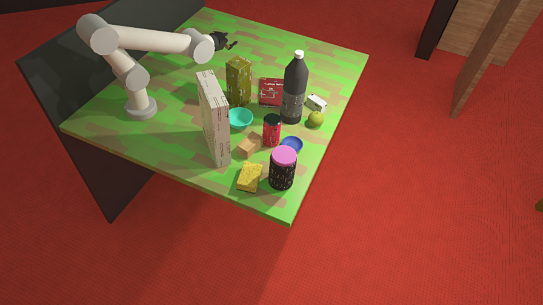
**Say which is more distant from the camera: the point at column 284, row 247 or the box at column 214, row 117.**
The point at column 284, row 247.

**Compute the norm of the vector from the bottle at column 294, row 89 to the point at column 193, row 36. Report lengths in metres.**
Approximately 0.40 m.

**Tell me the distance between the block at column 249, row 144 and the sponge at column 249, row 177. Report lengths in metres.**
Approximately 0.14 m.

